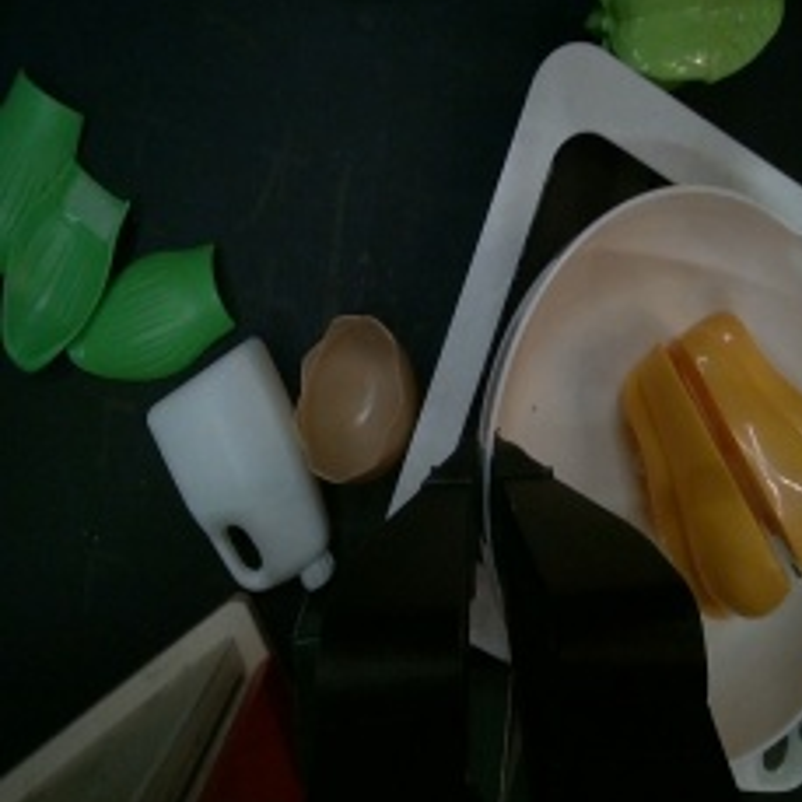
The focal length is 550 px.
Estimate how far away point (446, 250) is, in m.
0.190
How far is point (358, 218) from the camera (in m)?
0.187
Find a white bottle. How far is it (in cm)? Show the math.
Pixel: (246, 471)
Edge pixels: (189, 507), (300, 455)
Size in pixels = sqrt((300 - 189)^2 + (507 - 455)^2) = 123 px
Actual size: about 3.5 cm
Distance from the camera = focal length * actual size / size in pixels = 550 * 3.5 / 123 = 15.7 cm
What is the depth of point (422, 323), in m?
0.187
